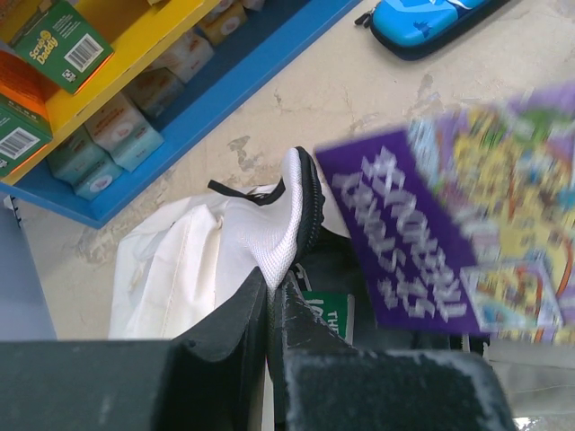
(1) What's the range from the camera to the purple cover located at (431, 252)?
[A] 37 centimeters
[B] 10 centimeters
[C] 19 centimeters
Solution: C
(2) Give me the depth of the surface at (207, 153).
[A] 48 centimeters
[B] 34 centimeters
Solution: A
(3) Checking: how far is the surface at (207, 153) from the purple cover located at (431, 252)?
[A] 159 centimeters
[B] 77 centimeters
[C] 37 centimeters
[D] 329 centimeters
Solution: C
